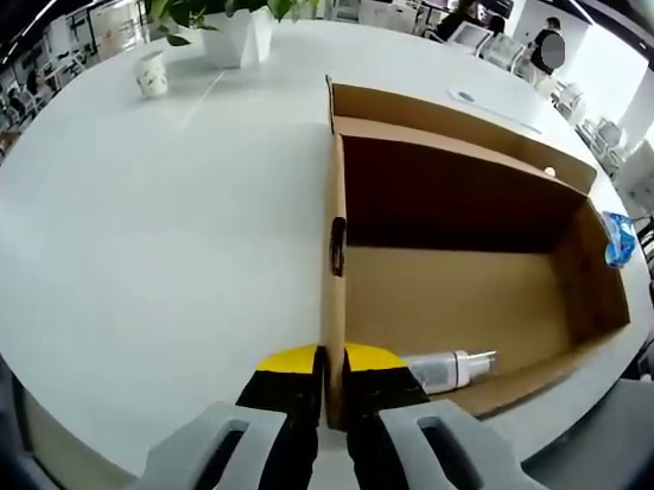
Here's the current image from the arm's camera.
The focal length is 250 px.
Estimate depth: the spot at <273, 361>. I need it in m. 0.094 m, roughly.
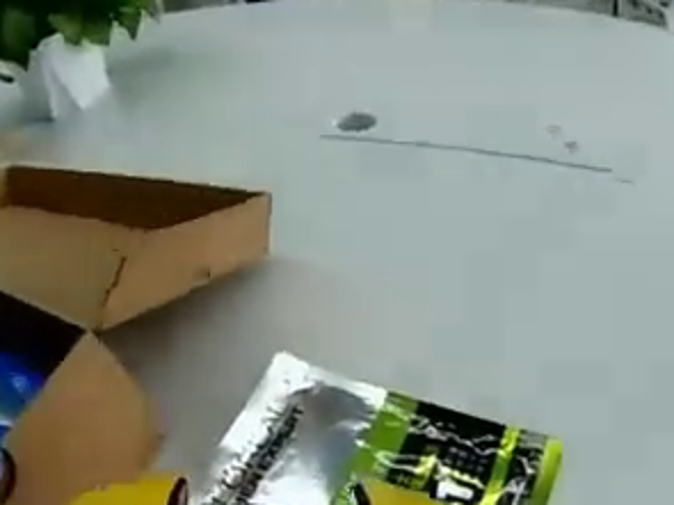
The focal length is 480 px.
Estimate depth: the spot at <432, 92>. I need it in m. 0.512 m, roughly.
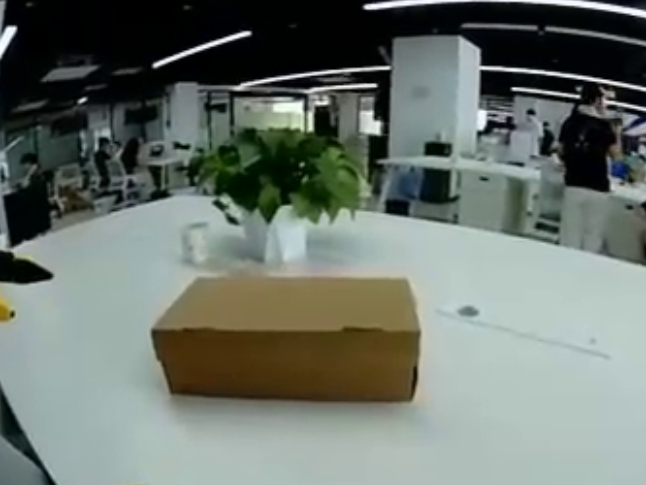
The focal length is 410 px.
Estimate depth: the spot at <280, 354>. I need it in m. 0.420 m, roughly.
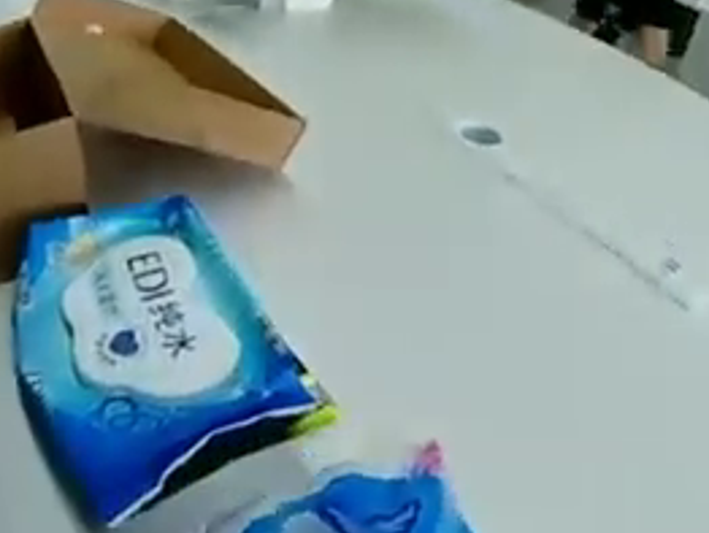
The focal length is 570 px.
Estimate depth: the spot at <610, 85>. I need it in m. 0.739 m, roughly.
